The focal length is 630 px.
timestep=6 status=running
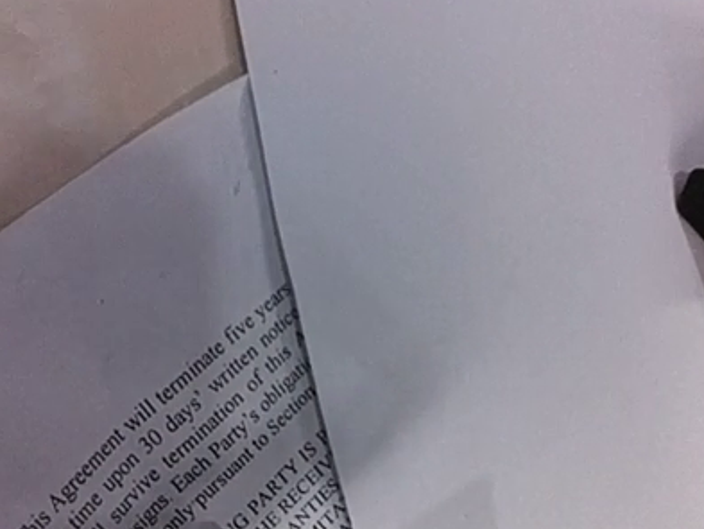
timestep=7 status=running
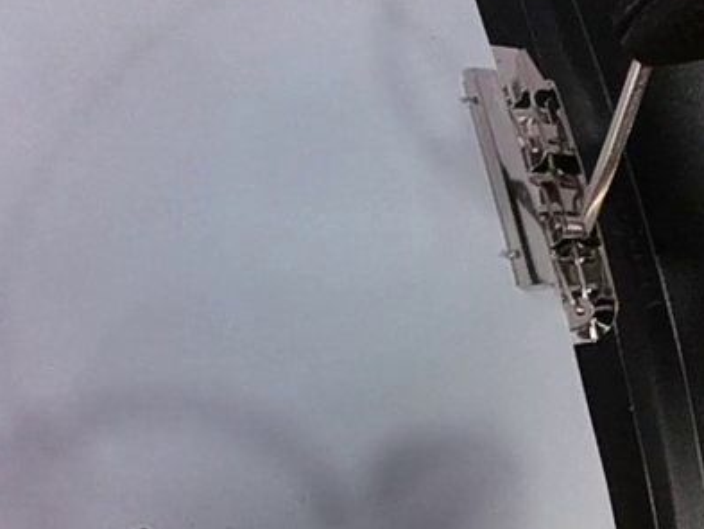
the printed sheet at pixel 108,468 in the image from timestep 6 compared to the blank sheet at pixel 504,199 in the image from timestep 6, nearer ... printed sheet
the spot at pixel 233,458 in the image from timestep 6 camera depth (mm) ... 101
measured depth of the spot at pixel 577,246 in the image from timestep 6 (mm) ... 155
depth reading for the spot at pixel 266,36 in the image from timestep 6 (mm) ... 110
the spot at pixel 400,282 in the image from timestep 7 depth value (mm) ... 173
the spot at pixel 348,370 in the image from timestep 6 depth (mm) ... 115
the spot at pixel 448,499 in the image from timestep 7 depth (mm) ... 156
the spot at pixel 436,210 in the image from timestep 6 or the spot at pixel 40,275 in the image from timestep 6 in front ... spot at pixel 40,275 in the image from timestep 6
